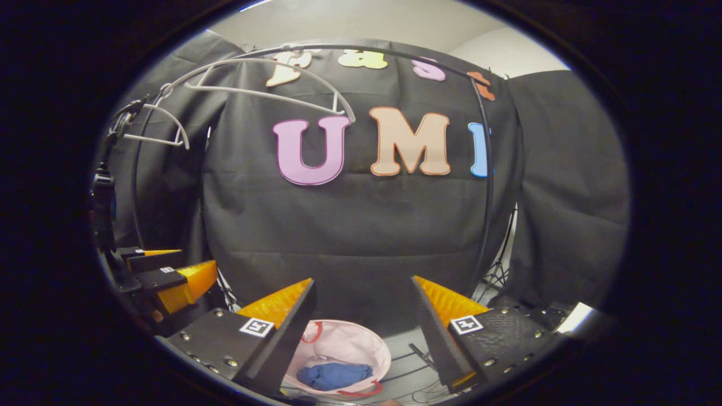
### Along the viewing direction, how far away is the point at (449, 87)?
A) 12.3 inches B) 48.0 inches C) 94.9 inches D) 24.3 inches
D

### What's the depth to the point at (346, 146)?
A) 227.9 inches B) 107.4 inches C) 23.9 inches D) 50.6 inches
C

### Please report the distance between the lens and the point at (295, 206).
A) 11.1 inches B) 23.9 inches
B

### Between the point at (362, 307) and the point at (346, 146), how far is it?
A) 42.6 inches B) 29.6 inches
B

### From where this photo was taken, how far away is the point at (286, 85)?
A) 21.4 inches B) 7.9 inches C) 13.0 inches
A

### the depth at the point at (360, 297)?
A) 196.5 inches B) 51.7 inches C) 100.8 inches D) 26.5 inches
D

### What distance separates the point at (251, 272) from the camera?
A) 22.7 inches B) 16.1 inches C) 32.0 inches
A

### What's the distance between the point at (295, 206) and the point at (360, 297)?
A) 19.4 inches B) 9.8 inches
A

